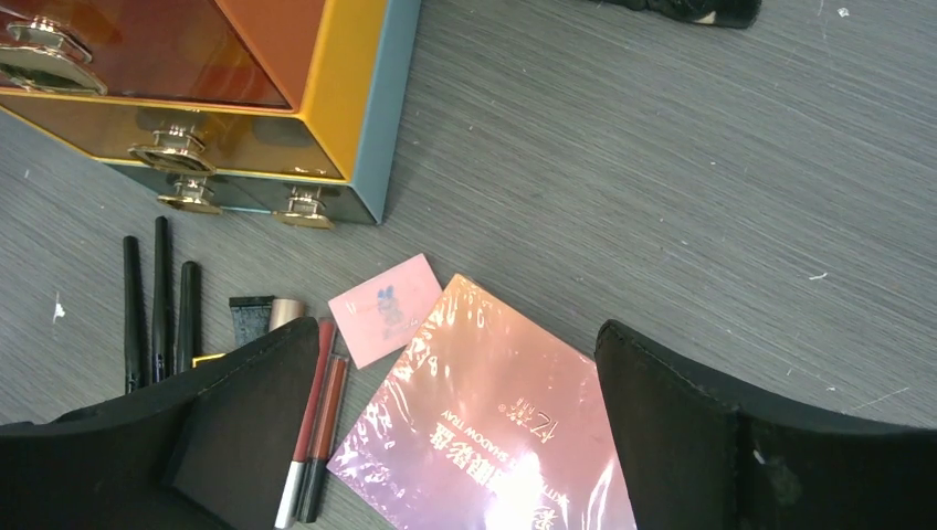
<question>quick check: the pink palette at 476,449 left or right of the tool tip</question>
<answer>Right</answer>
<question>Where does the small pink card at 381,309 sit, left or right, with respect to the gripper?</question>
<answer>Left</answer>
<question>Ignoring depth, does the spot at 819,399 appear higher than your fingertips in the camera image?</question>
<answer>No</answer>
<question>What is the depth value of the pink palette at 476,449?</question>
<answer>Around 28 centimeters</answer>
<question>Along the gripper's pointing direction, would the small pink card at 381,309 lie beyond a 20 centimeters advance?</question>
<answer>No</answer>
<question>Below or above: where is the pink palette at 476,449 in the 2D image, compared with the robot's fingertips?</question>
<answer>Below</answer>
